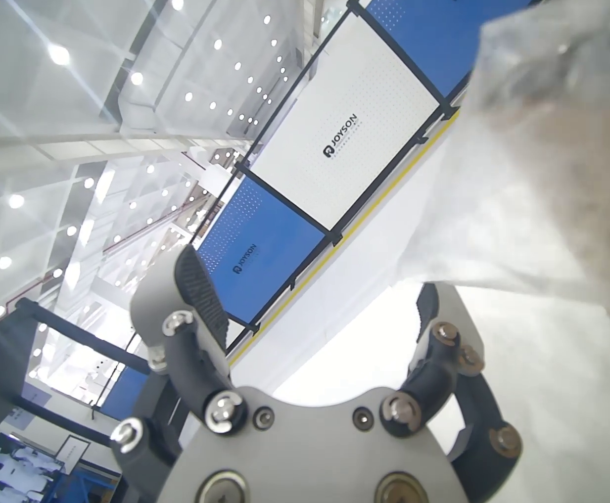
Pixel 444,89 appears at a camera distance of 176.1 cm.
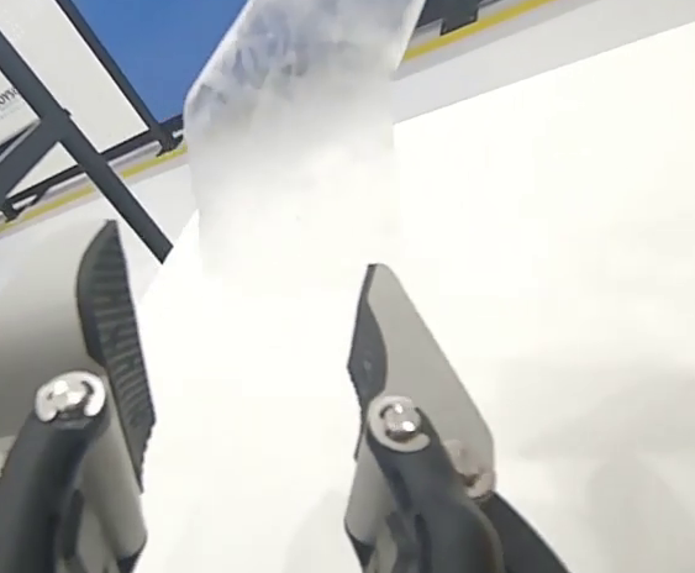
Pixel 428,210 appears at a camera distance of 32.3 cm.
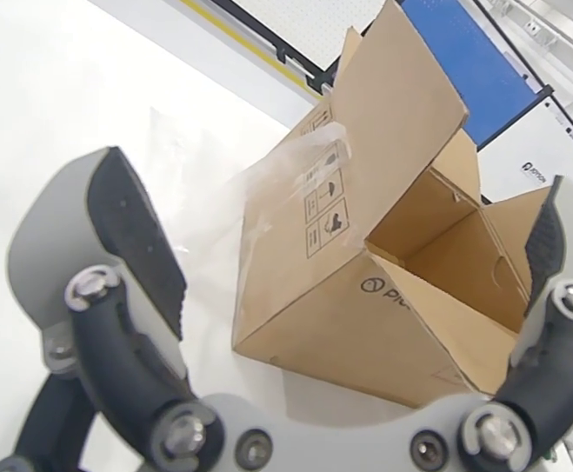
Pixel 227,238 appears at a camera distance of 44.7 cm.
